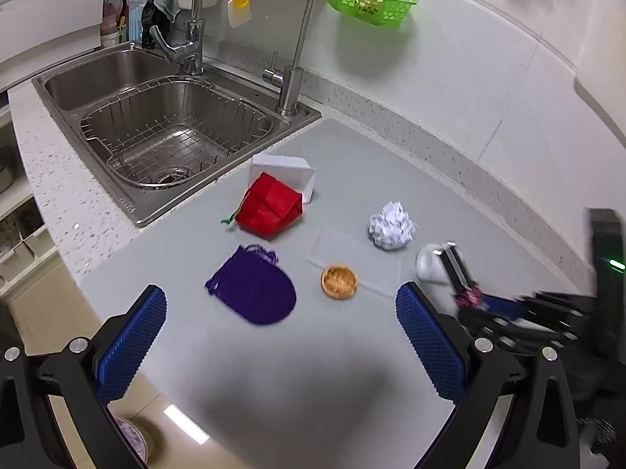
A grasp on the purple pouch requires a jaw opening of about 7.6 cm.
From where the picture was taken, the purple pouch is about 25.0 cm away.
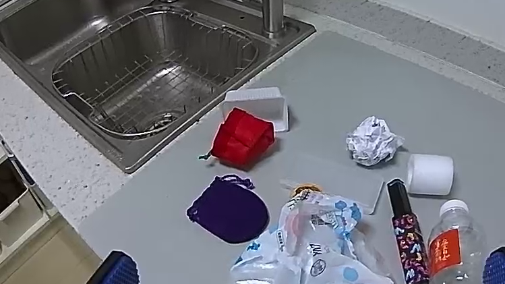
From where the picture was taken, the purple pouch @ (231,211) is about 42.5 cm away.
